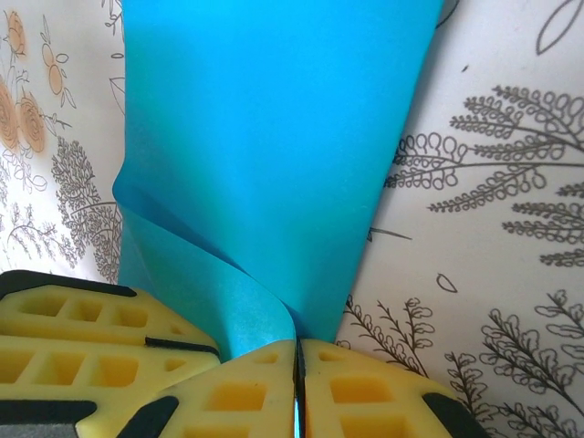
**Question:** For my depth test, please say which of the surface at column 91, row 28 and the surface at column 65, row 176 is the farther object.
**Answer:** The surface at column 65, row 176

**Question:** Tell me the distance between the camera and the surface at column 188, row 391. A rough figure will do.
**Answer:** 64 mm

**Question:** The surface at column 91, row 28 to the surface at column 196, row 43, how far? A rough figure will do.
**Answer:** 58 mm

